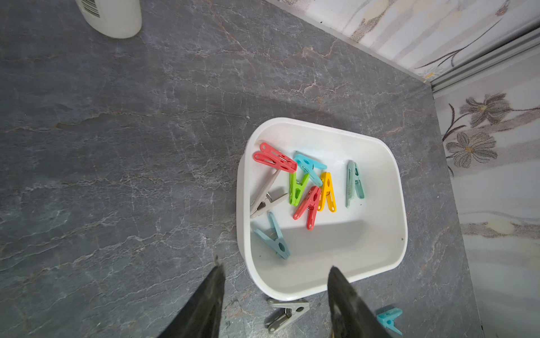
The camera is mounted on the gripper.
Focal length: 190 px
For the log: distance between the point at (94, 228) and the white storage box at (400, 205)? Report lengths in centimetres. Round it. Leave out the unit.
35
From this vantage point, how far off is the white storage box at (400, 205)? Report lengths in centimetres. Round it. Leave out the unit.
27
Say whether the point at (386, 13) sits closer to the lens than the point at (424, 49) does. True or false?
true
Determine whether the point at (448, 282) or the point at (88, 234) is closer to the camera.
point at (88, 234)
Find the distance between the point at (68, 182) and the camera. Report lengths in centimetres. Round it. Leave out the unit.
16
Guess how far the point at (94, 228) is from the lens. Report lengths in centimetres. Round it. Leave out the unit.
16
